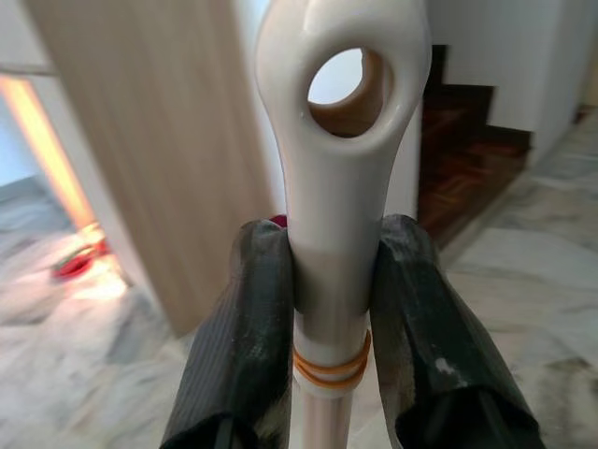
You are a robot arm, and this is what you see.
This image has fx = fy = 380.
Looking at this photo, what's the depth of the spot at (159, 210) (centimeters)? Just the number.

98

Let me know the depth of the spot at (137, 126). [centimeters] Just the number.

89

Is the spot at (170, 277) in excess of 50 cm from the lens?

yes

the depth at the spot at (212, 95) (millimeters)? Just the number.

971

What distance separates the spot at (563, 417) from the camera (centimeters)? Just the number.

83

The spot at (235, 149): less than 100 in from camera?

yes

